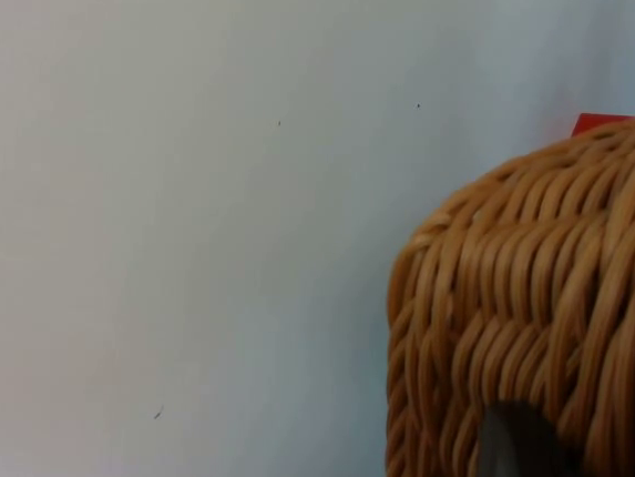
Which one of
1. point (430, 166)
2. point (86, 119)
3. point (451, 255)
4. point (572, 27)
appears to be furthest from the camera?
point (572, 27)

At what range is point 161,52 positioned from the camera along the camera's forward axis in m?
0.243

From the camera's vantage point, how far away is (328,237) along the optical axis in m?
0.322

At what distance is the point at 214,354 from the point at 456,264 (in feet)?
0.568

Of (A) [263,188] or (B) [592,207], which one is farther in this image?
(A) [263,188]

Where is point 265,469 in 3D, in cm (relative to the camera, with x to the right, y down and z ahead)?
(-2.4, 10.7, 31.3)

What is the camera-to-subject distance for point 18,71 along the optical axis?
208 millimetres

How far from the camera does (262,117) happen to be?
281 millimetres

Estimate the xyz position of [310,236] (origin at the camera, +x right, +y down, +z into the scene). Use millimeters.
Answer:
(-3, -1, 313)

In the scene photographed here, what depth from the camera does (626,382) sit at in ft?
0.308

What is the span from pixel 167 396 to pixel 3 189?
0.103 meters

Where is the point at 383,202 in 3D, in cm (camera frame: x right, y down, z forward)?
(3.4, -1.9, 34.9)

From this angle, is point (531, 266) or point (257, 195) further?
point (257, 195)

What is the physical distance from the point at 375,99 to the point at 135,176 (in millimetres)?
137

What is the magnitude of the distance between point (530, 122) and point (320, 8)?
0.212 meters

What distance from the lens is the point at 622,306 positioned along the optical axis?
0.324ft

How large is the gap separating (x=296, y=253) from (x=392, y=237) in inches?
2.83

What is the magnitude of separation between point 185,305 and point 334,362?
0.101 metres

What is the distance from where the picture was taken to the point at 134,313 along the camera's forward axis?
0.251m

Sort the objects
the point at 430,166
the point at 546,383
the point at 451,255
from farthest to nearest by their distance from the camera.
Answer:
1. the point at 430,166
2. the point at 451,255
3. the point at 546,383

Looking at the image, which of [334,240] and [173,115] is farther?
[334,240]

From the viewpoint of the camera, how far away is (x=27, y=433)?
0.227m

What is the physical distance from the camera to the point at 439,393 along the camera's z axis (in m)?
0.131
